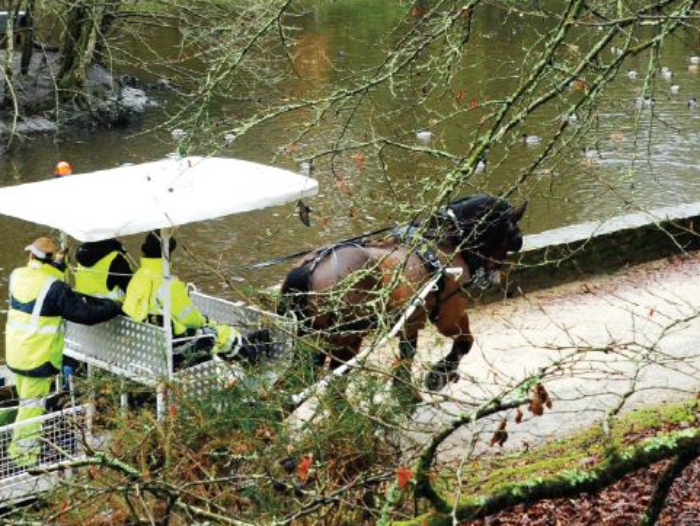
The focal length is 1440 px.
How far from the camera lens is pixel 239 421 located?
8.16m

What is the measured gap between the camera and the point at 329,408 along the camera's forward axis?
819 cm

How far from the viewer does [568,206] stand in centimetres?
2060

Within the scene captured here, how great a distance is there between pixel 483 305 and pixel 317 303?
4.86 metres

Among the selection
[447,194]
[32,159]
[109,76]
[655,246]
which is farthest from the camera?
[109,76]

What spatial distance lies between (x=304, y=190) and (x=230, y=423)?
2251mm

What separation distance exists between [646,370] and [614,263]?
352cm

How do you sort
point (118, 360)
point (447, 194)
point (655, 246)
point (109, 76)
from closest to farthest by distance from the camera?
point (447, 194), point (118, 360), point (655, 246), point (109, 76)

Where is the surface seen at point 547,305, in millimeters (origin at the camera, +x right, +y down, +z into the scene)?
(1927, 408, 14143)

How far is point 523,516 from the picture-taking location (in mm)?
8882

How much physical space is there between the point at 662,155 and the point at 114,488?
66.5ft

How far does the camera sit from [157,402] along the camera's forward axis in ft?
28.4

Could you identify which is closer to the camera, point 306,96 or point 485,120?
point 485,120

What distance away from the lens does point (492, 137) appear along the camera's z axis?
694 cm

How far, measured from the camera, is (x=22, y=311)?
9.08 metres

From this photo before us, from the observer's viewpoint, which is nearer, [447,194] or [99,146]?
[447,194]

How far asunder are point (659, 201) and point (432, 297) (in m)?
11.7

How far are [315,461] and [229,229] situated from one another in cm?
1200

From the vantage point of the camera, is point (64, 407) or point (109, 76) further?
point (109, 76)

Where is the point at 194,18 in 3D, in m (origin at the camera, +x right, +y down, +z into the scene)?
(-3.11, -4.88, 28.42)

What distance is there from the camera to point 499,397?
18.6 ft

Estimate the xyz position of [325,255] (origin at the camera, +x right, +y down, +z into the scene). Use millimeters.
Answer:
(-170, -51, 9828)

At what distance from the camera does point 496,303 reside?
14129 millimetres
